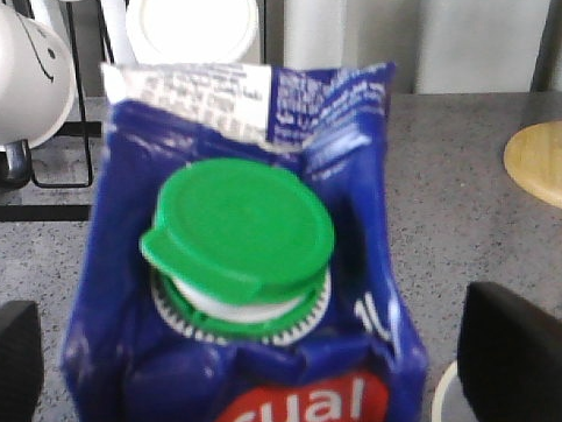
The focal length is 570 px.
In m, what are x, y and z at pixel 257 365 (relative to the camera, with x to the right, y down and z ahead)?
(-0.003, 0.021, 0.080)

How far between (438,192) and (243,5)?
0.219 metres

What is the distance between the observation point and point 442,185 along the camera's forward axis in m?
0.453

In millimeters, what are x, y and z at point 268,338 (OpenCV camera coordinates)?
(-2, 18, 81)

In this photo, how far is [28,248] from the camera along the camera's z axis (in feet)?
1.256

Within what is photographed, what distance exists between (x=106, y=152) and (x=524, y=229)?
0.373 metres

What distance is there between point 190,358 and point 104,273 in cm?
1.7

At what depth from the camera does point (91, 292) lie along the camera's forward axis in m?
0.079

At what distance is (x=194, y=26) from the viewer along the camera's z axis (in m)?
0.310

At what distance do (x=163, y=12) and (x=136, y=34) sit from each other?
0.020 meters

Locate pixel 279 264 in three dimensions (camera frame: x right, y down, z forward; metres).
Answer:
(0.000, 0.007, 0.081)

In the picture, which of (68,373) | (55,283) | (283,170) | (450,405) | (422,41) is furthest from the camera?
(422,41)

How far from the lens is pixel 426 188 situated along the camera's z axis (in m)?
0.453

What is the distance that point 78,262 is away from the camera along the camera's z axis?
0.371m

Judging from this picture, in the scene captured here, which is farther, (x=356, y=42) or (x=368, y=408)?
(x=356, y=42)

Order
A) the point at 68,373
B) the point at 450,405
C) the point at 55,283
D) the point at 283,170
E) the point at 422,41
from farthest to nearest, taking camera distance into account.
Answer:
the point at 422,41 → the point at 55,283 → the point at 450,405 → the point at 283,170 → the point at 68,373

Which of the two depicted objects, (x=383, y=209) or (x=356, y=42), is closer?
(x=383, y=209)

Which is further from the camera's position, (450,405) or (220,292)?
(450,405)

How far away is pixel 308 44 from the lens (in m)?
0.549

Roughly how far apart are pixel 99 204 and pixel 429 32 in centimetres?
53.0

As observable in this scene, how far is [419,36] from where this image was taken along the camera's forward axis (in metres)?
0.569

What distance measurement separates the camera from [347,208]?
0.094m

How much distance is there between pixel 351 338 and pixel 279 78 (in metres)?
0.049
